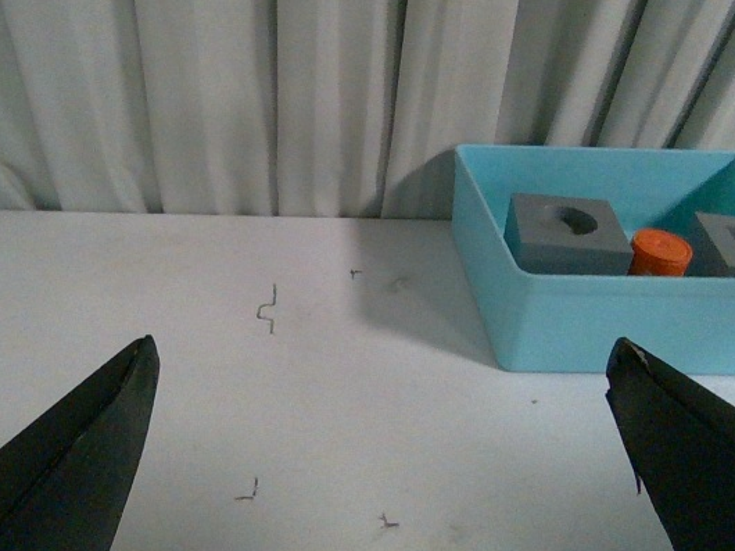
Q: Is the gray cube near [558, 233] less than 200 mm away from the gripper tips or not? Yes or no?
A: no
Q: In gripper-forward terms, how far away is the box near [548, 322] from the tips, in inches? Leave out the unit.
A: 9.6
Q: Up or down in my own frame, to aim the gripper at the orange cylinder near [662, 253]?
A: down
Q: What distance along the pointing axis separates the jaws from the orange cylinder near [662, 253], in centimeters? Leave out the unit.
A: 30.4
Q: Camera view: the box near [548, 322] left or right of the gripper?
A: right
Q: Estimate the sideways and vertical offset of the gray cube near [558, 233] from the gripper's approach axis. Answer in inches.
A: right by 7.7, down by 6.8
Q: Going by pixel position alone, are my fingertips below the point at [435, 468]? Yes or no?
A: no
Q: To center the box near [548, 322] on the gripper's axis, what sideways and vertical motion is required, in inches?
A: right by 6.4, down by 7.8
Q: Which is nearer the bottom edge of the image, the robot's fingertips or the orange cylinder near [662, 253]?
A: the robot's fingertips
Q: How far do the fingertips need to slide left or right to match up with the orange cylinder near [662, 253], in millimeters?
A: right by 273
